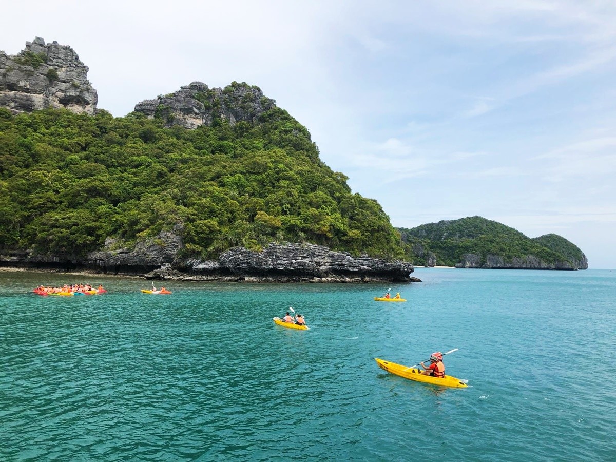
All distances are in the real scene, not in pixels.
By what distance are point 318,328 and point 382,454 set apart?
1811cm

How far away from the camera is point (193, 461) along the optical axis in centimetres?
1047

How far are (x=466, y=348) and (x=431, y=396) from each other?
10128 mm

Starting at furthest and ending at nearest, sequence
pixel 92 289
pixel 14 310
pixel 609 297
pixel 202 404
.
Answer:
pixel 609 297 → pixel 92 289 → pixel 14 310 → pixel 202 404

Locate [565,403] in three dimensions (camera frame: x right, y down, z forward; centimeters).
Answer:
(1168, 782, 1582)

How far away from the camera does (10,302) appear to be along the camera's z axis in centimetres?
3500

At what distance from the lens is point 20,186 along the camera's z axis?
236 ft

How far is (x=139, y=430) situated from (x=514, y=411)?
14974 millimetres

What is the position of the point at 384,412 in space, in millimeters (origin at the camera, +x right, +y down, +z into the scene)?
(3160, 7542, 14484)

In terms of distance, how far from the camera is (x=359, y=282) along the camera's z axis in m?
70.4

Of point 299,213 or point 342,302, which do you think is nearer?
point 342,302

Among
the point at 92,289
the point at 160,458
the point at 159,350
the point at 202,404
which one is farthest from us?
the point at 92,289

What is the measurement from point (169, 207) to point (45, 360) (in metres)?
52.6

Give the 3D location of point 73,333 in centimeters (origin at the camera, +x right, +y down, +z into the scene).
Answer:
(-1671, 728, 2486)

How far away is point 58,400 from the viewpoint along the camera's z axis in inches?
559

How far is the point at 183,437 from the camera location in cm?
1187

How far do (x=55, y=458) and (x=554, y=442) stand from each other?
16442 mm

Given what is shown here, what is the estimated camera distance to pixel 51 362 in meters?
18.6

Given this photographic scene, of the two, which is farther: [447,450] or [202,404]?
[202,404]

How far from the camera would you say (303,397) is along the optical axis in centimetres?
1565

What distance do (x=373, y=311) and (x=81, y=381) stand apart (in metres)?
28.5

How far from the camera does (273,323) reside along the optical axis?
30.7 m

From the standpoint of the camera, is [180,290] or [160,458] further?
[180,290]
